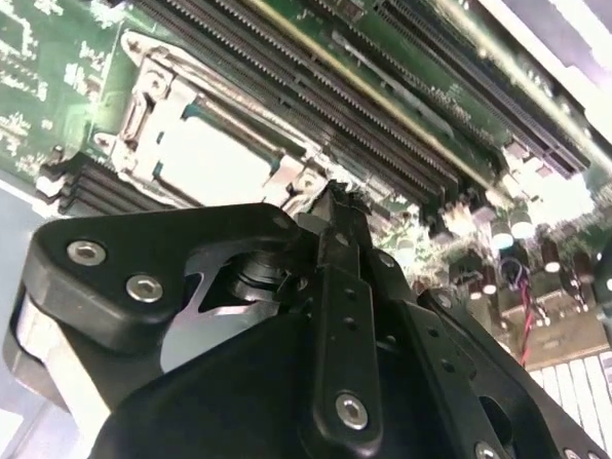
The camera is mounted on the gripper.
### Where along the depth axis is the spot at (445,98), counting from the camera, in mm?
Around 137 millimeters.

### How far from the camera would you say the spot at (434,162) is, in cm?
Roughly 15.2 centimeters from the viewpoint.

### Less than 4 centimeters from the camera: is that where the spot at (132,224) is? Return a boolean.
false

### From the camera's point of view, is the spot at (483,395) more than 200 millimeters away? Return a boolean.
false

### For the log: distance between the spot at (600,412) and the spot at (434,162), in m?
roughly 0.113 meters

